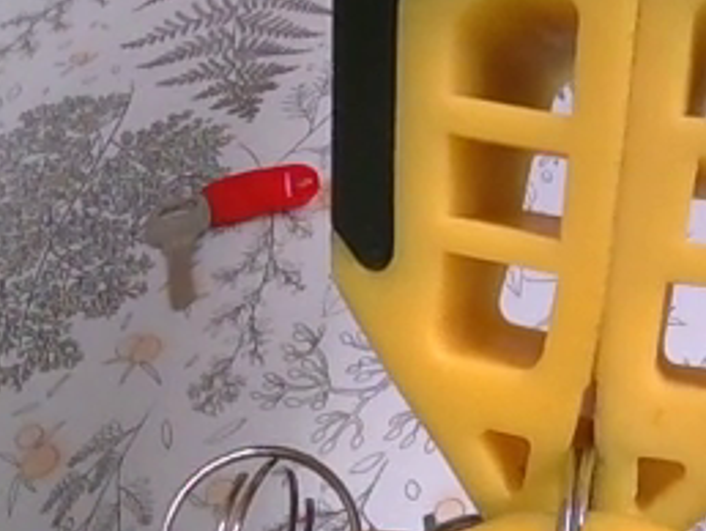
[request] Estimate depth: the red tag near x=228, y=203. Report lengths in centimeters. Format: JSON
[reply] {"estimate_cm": 41.4}
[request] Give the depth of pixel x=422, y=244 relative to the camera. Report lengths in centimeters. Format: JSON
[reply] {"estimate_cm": 9.4}
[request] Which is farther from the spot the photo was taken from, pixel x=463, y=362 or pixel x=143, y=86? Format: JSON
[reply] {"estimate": "pixel x=143, y=86"}
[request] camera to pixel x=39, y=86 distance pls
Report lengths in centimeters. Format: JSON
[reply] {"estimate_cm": 49.6}
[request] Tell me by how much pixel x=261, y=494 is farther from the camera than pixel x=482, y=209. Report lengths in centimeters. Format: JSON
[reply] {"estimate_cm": 23.9}
